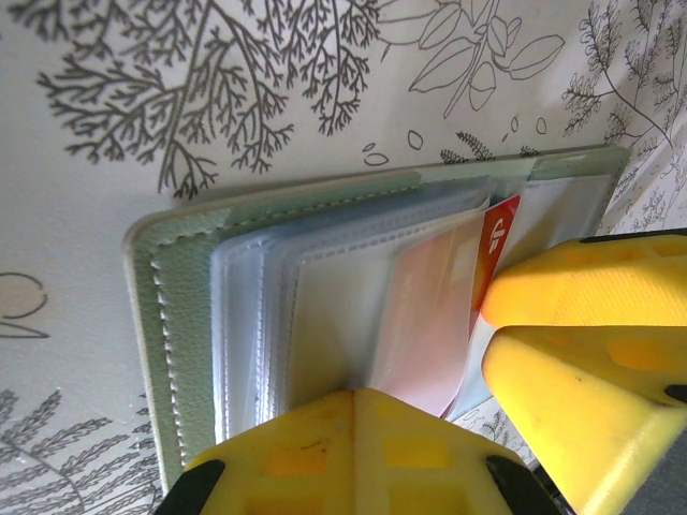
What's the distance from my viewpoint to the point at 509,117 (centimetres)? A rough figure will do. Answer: 10 cm
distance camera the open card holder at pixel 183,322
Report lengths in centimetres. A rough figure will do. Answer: 6 cm
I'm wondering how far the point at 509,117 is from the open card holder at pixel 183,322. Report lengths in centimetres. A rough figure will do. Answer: 9 cm
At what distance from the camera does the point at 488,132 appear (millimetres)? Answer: 99 mm
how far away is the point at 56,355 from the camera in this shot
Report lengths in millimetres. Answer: 62 mm
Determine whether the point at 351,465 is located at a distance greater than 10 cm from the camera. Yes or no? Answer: No
